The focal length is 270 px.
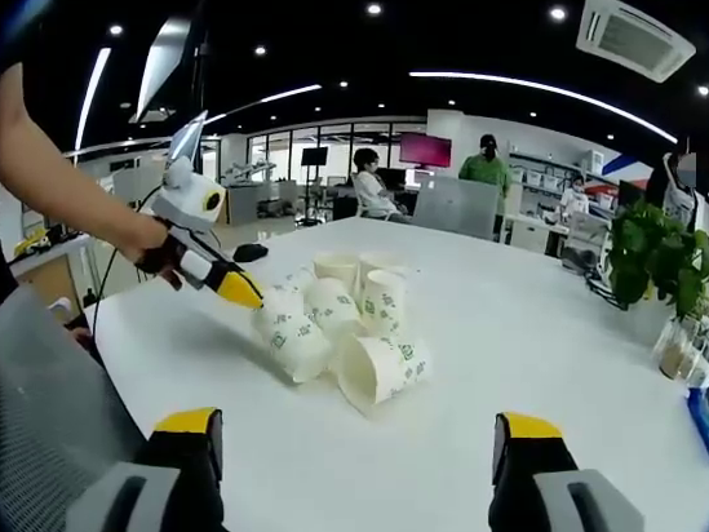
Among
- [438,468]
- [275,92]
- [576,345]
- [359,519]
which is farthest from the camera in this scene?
[275,92]

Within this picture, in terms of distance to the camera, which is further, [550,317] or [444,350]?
[550,317]

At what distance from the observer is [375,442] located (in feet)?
0.67

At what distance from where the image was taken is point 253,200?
16.466 feet

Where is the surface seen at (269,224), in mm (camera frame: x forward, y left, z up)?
(5013, 1625, 817)

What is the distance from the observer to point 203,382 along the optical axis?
0.25 m

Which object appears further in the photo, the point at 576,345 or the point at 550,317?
the point at 550,317

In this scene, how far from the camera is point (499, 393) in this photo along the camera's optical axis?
0.847 ft

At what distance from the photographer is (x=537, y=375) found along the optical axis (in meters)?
0.28

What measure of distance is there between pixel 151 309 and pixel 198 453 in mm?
461

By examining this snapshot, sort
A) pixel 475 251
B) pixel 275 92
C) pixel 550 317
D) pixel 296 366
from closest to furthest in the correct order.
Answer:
pixel 296 366
pixel 550 317
pixel 475 251
pixel 275 92

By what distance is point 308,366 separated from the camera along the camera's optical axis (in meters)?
0.26

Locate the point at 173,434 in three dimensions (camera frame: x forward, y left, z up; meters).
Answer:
(0.066, 0.064, -0.057)

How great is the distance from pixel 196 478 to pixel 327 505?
15.0cm

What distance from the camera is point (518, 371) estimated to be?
11.51 inches

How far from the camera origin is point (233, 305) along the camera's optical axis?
1.414 feet

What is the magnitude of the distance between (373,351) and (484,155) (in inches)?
96.64

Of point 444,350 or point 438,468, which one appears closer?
point 438,468

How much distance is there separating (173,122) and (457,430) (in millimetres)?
6456

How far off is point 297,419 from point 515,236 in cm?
280.9

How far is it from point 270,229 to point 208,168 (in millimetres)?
2413

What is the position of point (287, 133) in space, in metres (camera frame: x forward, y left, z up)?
(5.430, 1.477, 2.960)

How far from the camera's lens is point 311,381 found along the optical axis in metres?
0.28
